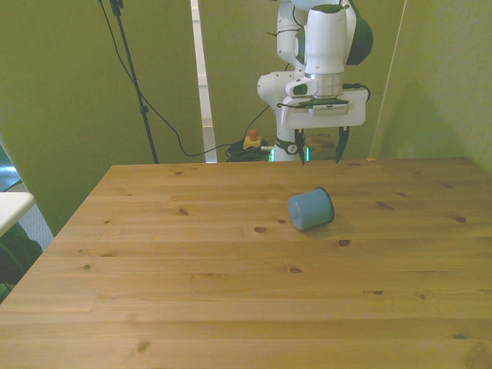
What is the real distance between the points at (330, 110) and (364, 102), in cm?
7.5
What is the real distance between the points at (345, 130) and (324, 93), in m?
0.12
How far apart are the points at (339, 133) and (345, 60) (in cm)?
17.2
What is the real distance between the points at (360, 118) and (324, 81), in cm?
13.3
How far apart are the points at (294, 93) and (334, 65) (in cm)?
9.8
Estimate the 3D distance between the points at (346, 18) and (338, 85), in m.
0.13
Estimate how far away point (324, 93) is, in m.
0.66
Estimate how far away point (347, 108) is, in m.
0.70
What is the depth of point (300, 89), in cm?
66.8
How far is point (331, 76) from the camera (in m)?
0.64
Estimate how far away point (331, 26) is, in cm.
60.1
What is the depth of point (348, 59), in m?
0.72
